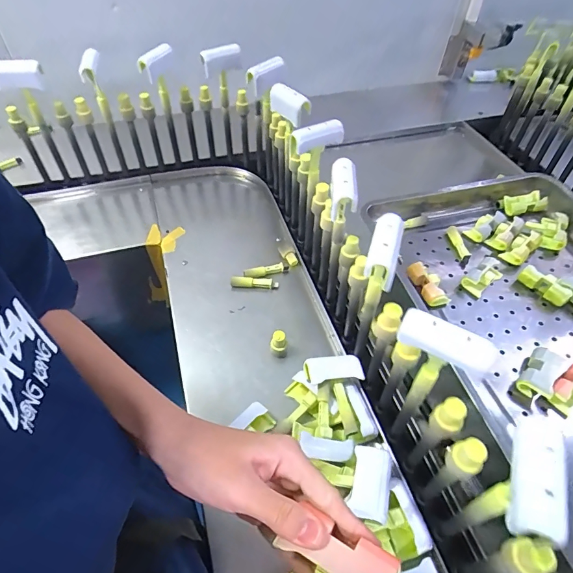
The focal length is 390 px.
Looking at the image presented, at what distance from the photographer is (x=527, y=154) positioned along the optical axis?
3.212ft

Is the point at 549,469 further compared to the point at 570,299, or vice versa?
the point at 570,299

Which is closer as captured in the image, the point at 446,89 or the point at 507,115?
the point at 507,115

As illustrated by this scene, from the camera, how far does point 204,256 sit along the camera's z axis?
738 millimetres

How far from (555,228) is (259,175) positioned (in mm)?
560

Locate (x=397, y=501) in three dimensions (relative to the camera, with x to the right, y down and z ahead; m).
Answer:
(0.127, 0.245, 0.449)

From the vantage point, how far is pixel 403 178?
40.52 inches

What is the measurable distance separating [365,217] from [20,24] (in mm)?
760

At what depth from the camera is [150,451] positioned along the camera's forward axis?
283 mm

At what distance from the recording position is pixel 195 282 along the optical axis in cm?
67.8

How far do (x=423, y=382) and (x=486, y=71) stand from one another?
4.338 ft

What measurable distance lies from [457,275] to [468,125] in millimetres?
594

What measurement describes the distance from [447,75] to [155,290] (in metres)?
1.151

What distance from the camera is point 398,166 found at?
103.3 centimetres

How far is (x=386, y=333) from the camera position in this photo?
436 millimetres

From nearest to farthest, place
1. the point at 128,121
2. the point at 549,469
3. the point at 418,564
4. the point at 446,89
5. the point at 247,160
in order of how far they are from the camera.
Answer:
1. the point at 549,469
2. the point at 418,564
3. the point at 128,121
4. the point at 247,160
5. the point at 446,89

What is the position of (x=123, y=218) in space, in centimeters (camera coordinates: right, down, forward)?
(-36.1, -15.1, 87.3)

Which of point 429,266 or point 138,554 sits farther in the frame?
point 429,266

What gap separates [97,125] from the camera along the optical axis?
2.433ft

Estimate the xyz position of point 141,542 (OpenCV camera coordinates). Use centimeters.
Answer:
(-10.7, 18.9, 29.0)

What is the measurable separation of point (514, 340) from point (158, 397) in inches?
20.32

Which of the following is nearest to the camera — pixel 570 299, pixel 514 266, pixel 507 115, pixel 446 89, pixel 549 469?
pixel 549 469

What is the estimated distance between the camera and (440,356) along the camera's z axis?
0.329m
